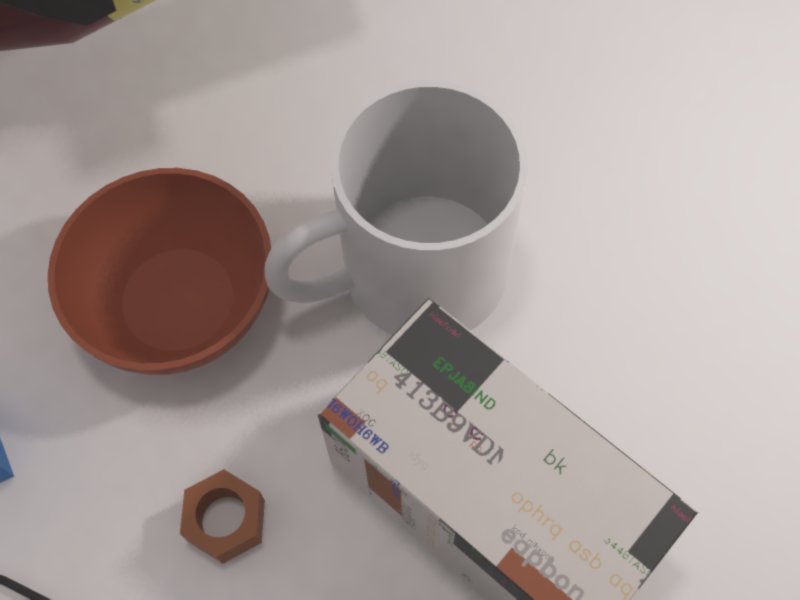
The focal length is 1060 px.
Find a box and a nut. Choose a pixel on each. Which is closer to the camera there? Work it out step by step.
Box: pixel (497, 470), depth ~ 39.1 cm
Nut: pixel (211, 493), depth ~ 45.1 cm
Comparison: 39.1 < 45.1
Answer: box
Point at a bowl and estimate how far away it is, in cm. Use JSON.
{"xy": [160, 271], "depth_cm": 50.3}
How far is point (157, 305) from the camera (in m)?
0.496
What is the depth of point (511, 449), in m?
0.394
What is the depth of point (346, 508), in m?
0.460
